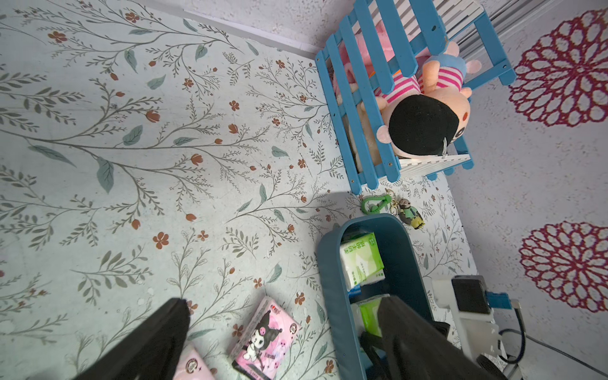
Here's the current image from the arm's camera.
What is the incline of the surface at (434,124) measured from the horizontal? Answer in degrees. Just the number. 42
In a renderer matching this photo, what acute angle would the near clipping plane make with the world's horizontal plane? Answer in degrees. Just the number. 37
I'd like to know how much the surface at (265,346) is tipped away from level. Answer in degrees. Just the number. 1
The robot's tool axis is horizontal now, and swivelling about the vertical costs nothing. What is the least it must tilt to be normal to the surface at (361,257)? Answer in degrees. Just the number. 87
